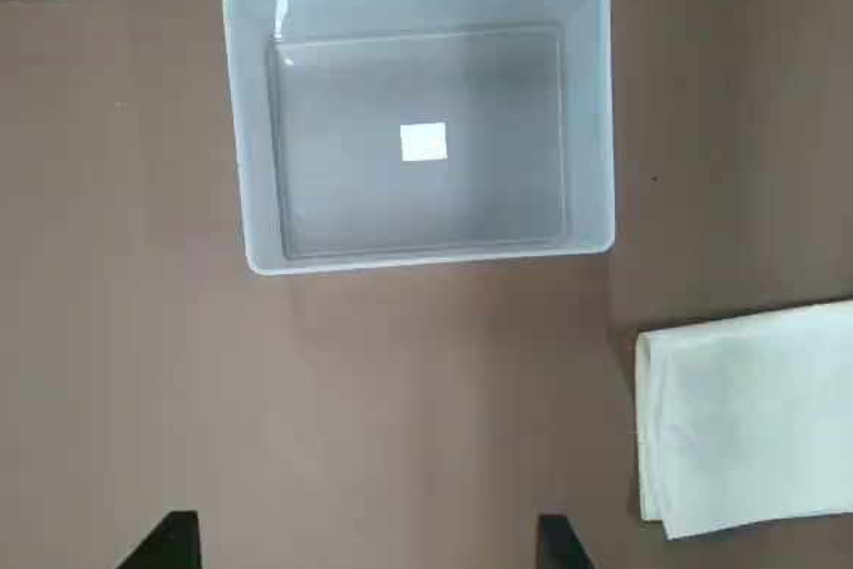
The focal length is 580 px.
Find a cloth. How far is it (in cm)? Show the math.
Pixel: (755, 405)
Opposite edges: (746, 317), (775, 519)
Size in the image = sqrt((775 - 746)^2 + (519 - 317)^2) = 204 px
Actual size ≈ 22.6 cm
Depth = focal length * actual size / size in the image = 580 * 22.6 / 204 = 64.3 cm
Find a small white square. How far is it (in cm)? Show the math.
Pixel: (422, 140)
Opposite edges: (400, 143), (445, 140)
Size in the image = sqrt((445 - 400)^2 + (143 - 140)^2) = 45 px
Actual size ≈ 4.6 cm
Depth = focal length * actual size / size in the image = 580 * 4.6 / 45 = 59.3 cm
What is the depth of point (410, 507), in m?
0.638
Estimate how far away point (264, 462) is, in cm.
63.1
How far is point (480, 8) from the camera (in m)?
0.542
